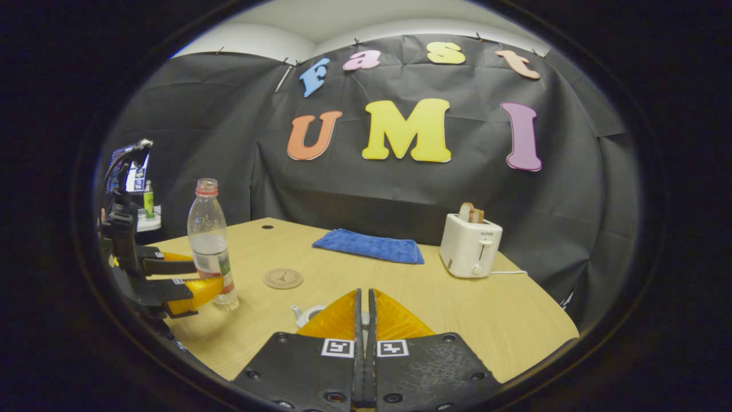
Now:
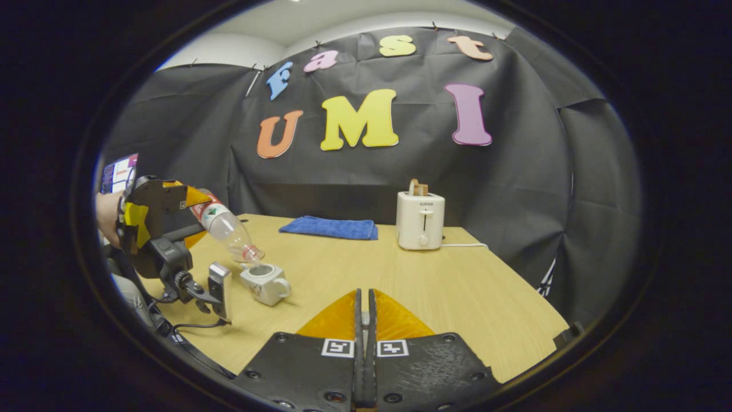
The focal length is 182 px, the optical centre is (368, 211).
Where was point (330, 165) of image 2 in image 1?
[372, 176]
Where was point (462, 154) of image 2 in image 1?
[513, 178]
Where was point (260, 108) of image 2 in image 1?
[292, 105]
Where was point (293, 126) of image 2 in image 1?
[330, 128]
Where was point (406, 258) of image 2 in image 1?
[456, 286]
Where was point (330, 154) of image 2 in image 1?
[373, 163]
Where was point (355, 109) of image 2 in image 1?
[404, 116]
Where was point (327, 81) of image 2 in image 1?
[371, 82]
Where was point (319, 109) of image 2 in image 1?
[361, 112]
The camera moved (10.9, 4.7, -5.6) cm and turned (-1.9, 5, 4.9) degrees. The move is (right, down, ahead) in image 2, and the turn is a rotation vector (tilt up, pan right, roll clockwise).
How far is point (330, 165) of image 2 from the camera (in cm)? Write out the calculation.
In image 1: (372, 176)
Lens distortion: too large to triangulate
Depth by eye ≈ 78.0 cm
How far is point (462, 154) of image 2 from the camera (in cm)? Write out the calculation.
In image 1: (513, 178)
Lens distortion: too large to triangulate
Depth by eye ≈ 57.6 cm
